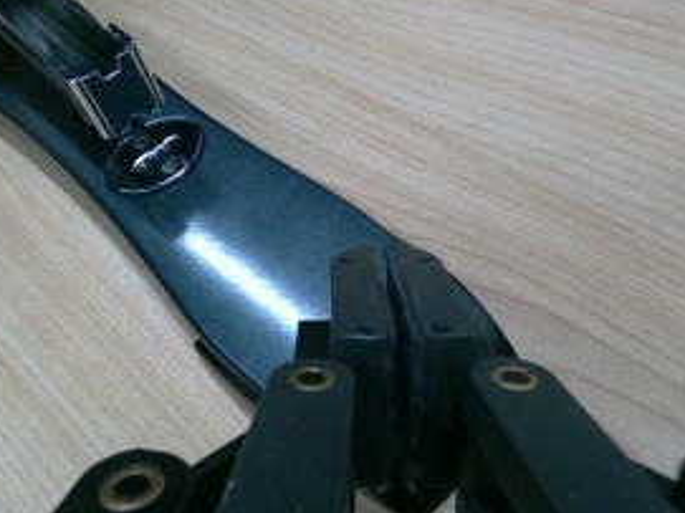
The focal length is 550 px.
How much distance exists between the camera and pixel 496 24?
18.2 centimetres

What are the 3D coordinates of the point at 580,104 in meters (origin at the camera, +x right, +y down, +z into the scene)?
(0.068, -0.044, 0.159)

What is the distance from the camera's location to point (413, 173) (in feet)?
0.500

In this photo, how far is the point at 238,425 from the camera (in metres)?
0.120

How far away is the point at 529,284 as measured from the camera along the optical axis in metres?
0.130

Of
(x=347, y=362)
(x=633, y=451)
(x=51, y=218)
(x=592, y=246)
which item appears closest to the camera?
(x=347, y=362)

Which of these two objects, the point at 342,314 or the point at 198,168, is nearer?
the point at 342,314

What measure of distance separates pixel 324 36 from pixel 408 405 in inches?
5.90

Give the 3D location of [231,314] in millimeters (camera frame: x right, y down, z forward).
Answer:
(-24, 13, 118)

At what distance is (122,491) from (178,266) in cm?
7.5

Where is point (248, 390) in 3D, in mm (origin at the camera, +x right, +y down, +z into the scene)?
(-19, 28, 113)

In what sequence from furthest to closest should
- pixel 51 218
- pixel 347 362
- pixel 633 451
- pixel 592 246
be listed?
pixel 51 218 → pixel 592 246 → pixel 633 451 → pixel 347 362

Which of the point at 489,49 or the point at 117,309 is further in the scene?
the point at 489,49

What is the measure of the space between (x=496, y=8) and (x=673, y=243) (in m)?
0.101

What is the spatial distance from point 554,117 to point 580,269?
0.050 meters

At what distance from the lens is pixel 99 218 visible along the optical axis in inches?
6.17

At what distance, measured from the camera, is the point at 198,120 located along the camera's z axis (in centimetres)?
15.1

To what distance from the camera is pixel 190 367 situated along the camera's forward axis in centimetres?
12.9

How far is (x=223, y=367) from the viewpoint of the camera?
0.381 feet

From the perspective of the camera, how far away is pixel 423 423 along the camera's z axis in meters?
0.074

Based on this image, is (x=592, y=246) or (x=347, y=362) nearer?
(x=347, y=362)

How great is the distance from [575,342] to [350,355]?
0.233ft
